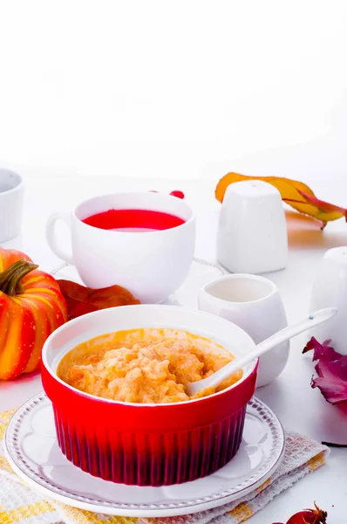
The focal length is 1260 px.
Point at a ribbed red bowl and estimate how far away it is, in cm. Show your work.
Location: (148, 425)
Opposite edges: (49, 397), (244, 417)
Apparent span = sqrt((244 - 49)**2 + (417 - 397)**2) = 196 px
Physical span ~ 10.4 cm
Depth = focal length * physical span / apparent span = 1260 * 10.4 / 196 = 66.9 cm
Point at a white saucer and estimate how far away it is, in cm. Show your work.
Location: (135, 499)
Opposite edges: (10, 463), (271, 473)
Apparent span = sqrt((271 - 10)**2 + (473 - 463)**2) = 261 px
Physical span ~ 14.0 cm
Depth = focal length * physical span / apparent span = 1260 * 14.0 / 261 = 67.6 cm
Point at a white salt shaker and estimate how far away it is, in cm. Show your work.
Location: (252, 229)
Opposite edges: (251, 180), (254, 273)
Apparent span = sqrt((254 - 251)**2 + (273 - 180)**2) = 93 px
Physical span ~ 7.1 cm
Depth = focal length * physical span / apparent span = 1260 * 7.1 / 93 = 96.2 cm
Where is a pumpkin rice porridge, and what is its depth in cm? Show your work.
Location: (145, 365)
Opposite edges: (57, 370), (241, 372)
Apparent span = sqrt((241 - 57)**2 + (372 - 370)**2) = 184 px
Physical span ~ 10.2 cm
Depth = focal length * physical span / apparent span = 1260 * 10.2 / 184 = 69.8 cm
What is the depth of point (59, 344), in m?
0.720
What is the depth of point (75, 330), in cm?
73.3
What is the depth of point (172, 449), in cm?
66.3
